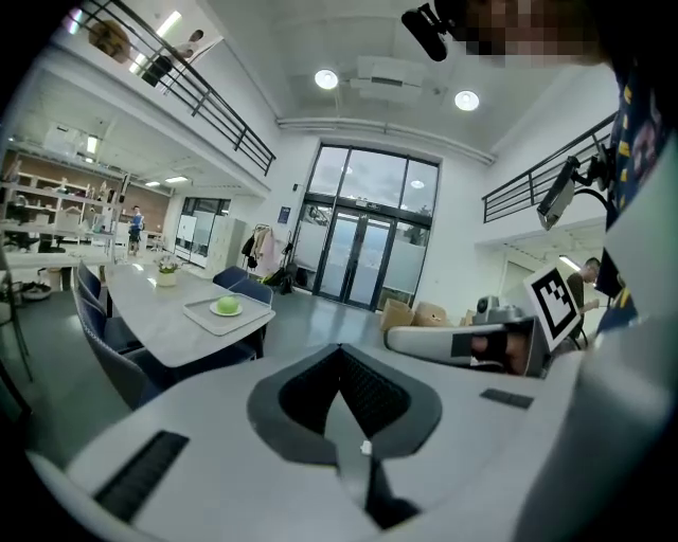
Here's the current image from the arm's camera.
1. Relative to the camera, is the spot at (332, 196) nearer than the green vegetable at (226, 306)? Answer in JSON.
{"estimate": false}
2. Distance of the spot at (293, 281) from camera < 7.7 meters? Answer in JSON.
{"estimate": true}
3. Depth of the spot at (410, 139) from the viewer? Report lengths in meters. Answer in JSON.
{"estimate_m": 3.446}
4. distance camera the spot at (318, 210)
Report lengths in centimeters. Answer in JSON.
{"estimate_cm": 426.0}
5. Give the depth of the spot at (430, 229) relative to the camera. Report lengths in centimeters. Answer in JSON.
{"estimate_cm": 383.8}
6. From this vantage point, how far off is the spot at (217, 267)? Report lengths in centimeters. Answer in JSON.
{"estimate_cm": 398.3}
